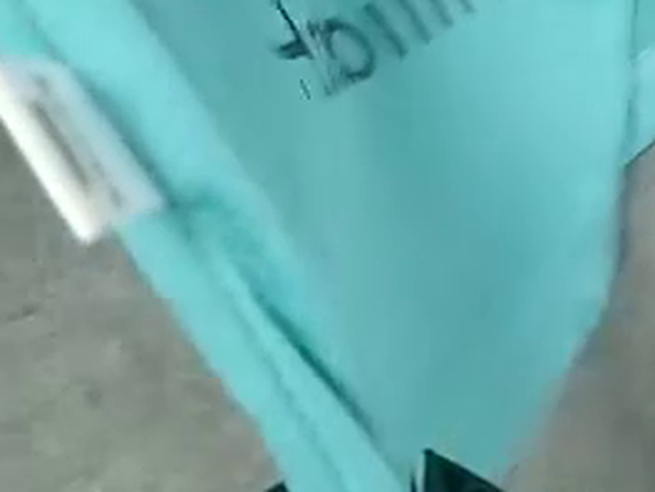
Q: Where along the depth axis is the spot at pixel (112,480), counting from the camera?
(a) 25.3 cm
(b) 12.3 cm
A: (a)
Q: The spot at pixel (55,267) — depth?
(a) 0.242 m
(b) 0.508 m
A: (a)
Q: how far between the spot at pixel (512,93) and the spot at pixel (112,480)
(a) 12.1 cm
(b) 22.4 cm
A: (a)
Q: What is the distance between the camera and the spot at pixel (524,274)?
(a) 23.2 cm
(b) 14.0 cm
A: (a)
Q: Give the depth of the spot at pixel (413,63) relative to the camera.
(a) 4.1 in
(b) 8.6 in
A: (b)
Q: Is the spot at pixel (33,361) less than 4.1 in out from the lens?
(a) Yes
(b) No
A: (b)
